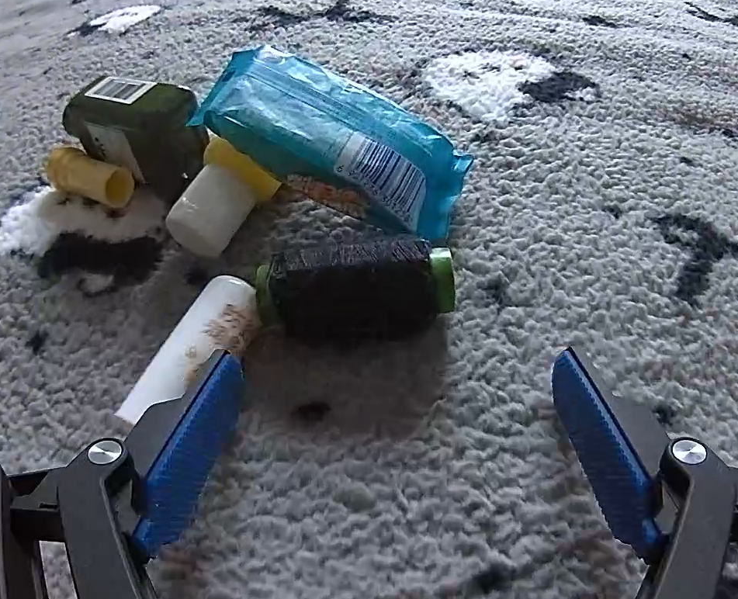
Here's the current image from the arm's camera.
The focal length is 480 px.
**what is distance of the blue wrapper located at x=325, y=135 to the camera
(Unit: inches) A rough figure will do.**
6 in

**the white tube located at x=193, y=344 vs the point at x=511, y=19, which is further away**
the point at x=511, y=19

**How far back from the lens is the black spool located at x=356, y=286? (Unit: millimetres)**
125 mm

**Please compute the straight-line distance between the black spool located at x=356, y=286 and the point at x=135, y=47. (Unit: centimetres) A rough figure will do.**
27 cm

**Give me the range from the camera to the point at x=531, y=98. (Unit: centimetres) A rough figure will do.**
21 cm

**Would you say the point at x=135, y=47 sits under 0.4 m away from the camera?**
yes

